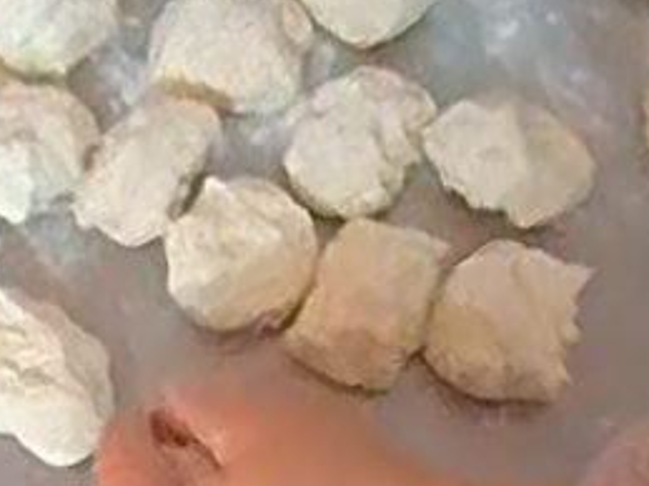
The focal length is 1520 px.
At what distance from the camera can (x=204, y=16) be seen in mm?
593

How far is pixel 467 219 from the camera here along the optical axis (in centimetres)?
57.4

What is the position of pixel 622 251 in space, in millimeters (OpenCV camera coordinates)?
(109, 3, 573)

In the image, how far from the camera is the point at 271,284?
0.557 m

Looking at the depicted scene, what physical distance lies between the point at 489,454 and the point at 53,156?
195 millimetres

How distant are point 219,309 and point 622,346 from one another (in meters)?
0.146

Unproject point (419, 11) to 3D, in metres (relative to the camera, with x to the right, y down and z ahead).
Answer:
(0.038, -0.093, 0.614)

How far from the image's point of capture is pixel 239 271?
0.554 metres

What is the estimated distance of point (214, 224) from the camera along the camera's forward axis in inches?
22.00

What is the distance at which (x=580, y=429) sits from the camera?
0.551 m

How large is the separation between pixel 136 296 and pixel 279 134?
87 millimetres

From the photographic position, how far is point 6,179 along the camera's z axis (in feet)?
1.840

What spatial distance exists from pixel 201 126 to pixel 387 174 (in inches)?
2.85

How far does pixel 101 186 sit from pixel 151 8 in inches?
3.77

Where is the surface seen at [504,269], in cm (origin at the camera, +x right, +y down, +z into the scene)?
(6.5, 0.9, 56.0)

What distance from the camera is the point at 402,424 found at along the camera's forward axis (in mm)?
554

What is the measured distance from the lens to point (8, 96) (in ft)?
1.893
